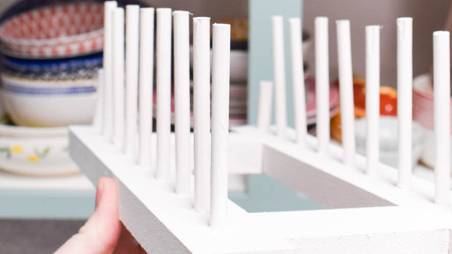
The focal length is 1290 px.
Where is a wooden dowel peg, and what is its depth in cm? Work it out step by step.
Position in the image: (219, 120)
Edges: (216, 226), (221, 23)
Size in the image = sqrt((221 - 216)^2 + (226 - 23)^2) = 203 px
Physical size: about 11.5 cm
Distance from the camera = focal length * physical size / size in the image = 1290 * 11.5 / 203 = 73.1 cm
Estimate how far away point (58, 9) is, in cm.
133.0
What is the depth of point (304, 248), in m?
0.723
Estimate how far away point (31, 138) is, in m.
1.201
